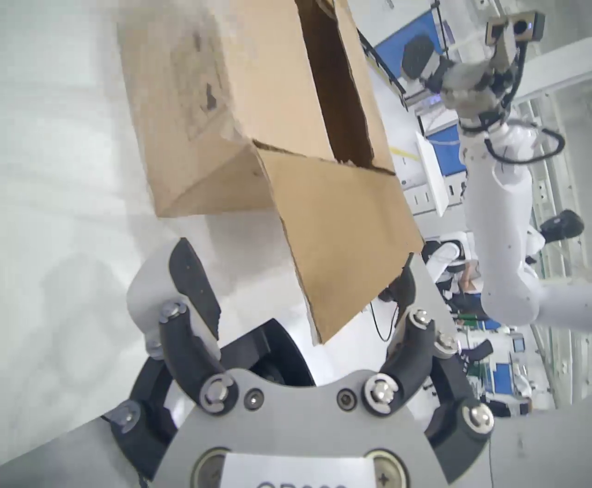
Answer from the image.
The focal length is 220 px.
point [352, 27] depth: 32.5 cm
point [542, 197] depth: 655.8 cm
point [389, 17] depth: 265.4 cm
